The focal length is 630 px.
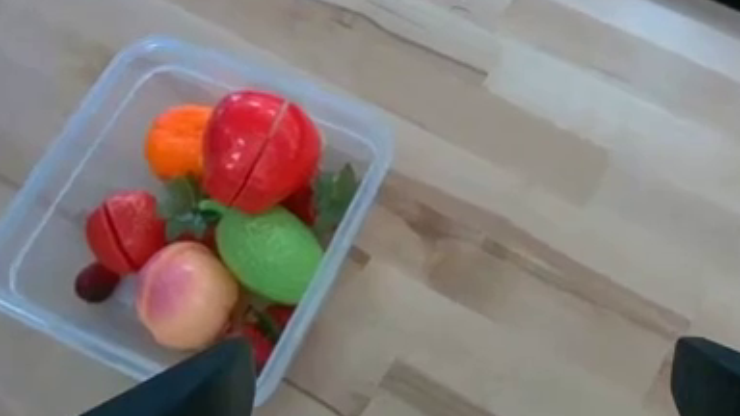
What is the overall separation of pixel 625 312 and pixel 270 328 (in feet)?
0.64

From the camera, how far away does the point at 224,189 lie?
0.32 meters

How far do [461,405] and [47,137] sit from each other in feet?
1.05

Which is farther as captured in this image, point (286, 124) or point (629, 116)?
point (629, 116)

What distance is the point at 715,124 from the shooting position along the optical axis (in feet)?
1.25

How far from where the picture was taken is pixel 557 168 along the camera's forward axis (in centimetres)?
38.1

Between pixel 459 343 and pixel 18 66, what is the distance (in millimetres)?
360

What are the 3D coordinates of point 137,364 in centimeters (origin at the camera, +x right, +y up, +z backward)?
(-10.6, -7.2, -29.3)

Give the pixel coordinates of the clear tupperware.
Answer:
[174, 203]

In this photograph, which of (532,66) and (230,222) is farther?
(532,66)

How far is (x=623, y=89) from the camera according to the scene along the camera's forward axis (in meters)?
0.40

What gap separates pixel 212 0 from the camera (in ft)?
1.53

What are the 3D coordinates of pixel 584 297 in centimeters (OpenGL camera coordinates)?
(12.2, -5.1, -34.6)

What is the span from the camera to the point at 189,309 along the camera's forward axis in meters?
0.33

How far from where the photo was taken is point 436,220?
377mm

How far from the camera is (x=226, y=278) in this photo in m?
0.34

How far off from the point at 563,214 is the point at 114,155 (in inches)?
11.33

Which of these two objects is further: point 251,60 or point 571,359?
point 251,60
